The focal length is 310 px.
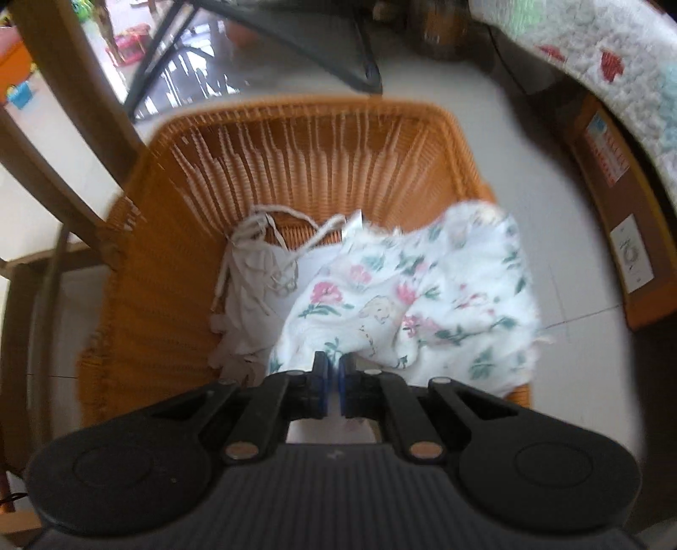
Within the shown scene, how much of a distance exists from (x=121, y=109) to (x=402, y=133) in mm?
279

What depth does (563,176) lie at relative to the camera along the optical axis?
1.651ft

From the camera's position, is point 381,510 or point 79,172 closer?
point 381,510

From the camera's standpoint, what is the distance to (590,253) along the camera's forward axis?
43.9 centimetres

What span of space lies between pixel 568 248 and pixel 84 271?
0.837m

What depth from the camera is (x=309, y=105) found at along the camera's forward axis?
0.265 meters

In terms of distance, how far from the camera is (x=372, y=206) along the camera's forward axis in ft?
1.312

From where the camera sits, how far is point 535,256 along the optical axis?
0.439m

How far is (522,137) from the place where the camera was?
0.538m

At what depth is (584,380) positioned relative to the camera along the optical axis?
1.185 ft

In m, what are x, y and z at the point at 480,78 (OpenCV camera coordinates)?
(0.377, -0.525, 0.617)

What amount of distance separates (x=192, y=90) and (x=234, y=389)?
0.767 m

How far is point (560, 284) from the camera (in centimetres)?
42.0

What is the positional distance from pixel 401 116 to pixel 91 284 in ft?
1.657

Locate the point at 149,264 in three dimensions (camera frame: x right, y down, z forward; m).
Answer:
(-0.163, -0.017, 0.244)

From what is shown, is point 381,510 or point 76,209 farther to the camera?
point 76,209

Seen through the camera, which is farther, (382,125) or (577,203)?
(577,203)
